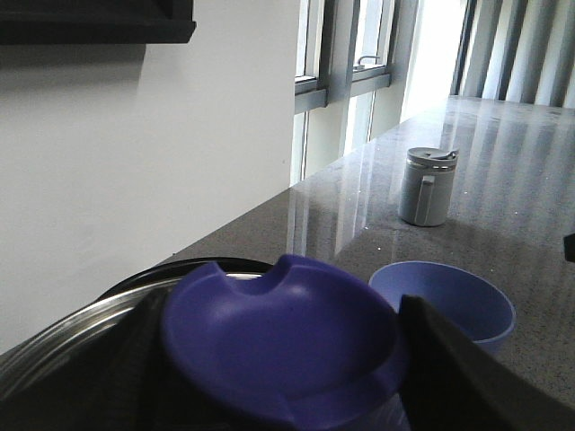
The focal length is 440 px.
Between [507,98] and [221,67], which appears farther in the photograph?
[507,98]

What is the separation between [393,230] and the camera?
76.7 centimetres

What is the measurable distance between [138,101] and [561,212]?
0.809 metres

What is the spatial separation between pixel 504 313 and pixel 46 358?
41.4 cm

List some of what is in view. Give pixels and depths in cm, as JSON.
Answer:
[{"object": "blue lid knob", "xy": [270, 328], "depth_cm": 10.5}]

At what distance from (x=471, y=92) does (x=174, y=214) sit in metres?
2.088

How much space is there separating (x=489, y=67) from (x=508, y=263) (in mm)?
1847

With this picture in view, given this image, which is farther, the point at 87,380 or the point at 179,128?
the point at 179,128

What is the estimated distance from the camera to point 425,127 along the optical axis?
155.0 cm

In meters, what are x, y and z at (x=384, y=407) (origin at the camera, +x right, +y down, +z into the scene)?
(0.021, 0.046, 0.098)

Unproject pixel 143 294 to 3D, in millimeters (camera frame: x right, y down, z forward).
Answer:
(-99, 66, 303)

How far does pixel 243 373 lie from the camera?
0.306ft

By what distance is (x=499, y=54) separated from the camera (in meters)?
2.195

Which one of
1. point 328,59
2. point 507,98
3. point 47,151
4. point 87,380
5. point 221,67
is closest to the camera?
point 87,380

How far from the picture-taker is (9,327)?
0.448m

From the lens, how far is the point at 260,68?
0.730 meters

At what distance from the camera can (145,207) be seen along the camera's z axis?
575mm

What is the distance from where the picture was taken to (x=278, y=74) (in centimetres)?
78.7
